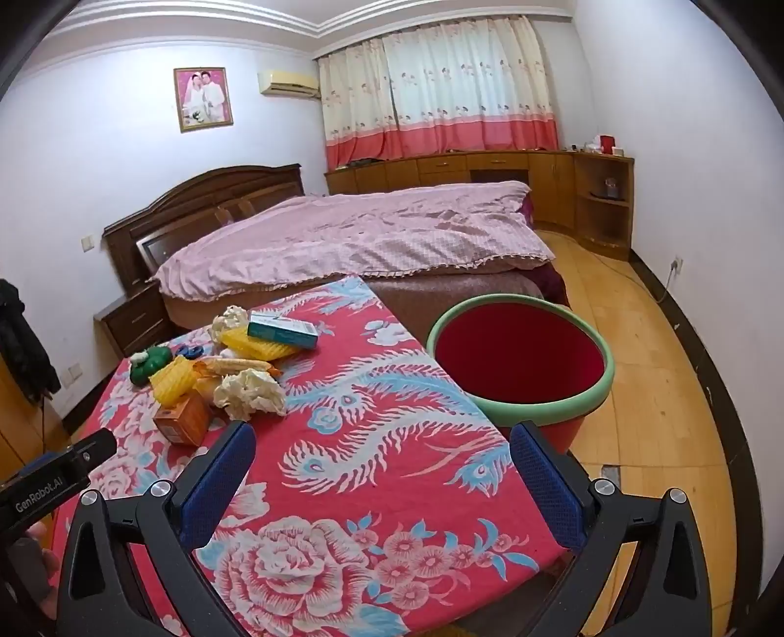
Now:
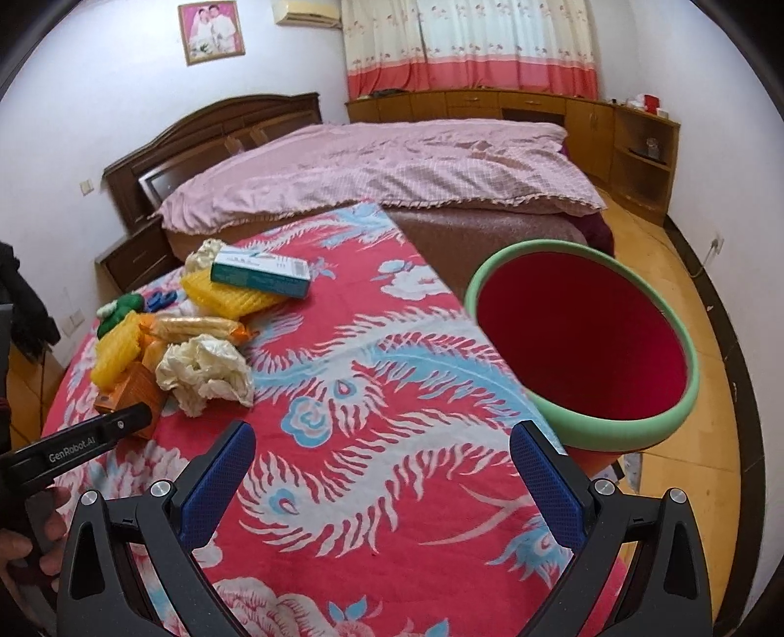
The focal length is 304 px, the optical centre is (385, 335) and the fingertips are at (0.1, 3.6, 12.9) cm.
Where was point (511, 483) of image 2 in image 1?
[455, 439]
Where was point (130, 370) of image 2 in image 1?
[188, 394]
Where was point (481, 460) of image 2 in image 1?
[436, 429]
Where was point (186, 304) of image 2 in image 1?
[226, 352]
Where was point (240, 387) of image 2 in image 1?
[277, 403]
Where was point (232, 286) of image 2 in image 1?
[263, 339]
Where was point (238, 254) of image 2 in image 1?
[265, 317]
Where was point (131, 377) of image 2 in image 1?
[190, 398]
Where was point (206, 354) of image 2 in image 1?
[255, 379]
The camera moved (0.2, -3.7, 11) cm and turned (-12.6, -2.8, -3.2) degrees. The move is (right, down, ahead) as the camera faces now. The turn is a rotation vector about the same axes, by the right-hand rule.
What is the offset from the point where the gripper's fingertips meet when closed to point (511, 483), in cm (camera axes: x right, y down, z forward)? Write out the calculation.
In image 1: (455, 439)
Lens distortion: too large to triangulate
Depth by eye ≈ 12.5 cm
Right of the camera ≈ 6.1 cm
Down from the camera ≈ 7.1 cm
Offset = (right, down, depth) - fingertips = (6.1, 7.1, 12.5) - (0.1, 3.6, 12.9) = (6.0, 3.5, -0.4) cm
Between the fingers? no
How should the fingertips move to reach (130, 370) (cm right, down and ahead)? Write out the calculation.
In image 1: (188, 394)
Lens distortion: too large to triangulate
Depth by eye ≈ 17.0 cm
Right of the camera ≈ -19.6 cm
Down from the camera ≈ 2.7 cm
Offset = (right, down, depth) - fingertips = (-19.6, 2.7, 17.0) - (0.1, 3.6, 12.9) = (-19.7, -0.9, 4.1) cm
Between the fingers? no
